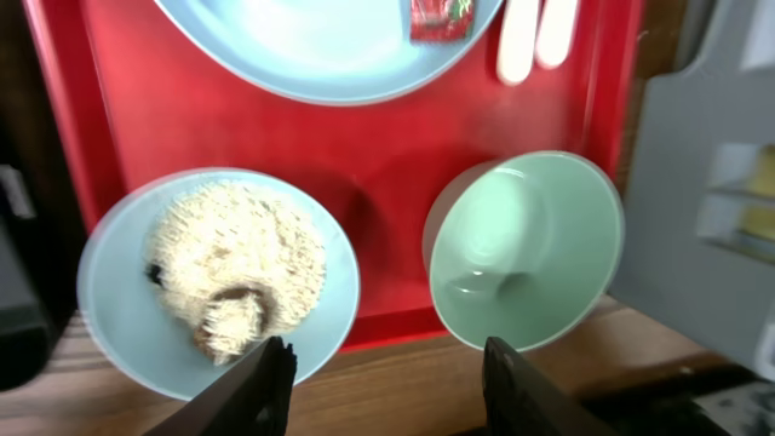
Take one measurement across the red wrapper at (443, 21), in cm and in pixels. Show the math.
Actual span ≈ 3.1 cm
Edge pixels: (412, 21), (472, 21)
Apparent span = 472 - 412 = 60 px
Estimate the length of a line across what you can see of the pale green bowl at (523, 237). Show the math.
Actual span ≈ 11.4 cm
Edge pixels: (428, 273), (622, 231)
Apparent span = √((622 - 428)² + (273 - 231)²) = 198 px
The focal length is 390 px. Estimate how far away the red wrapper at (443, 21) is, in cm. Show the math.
Distance = focal length × actual span / apparent span = 390 × 3.1 / 60 = 20.1 cm
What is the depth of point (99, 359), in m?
0.220
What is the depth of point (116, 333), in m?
0.178
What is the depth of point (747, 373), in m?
0.362
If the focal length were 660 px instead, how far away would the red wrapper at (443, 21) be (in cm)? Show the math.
Distance = focal length × actual span / apparent span = 660 × 3.1 / 60 = 34.1 cm
